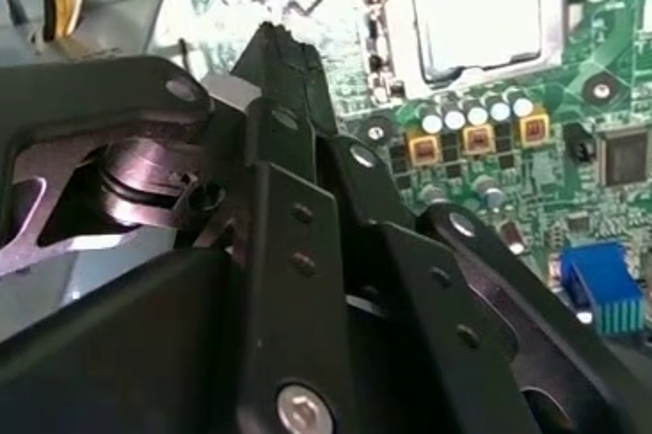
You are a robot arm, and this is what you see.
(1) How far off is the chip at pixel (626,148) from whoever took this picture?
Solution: 24.3 cm
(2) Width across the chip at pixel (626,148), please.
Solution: 1.6 cm
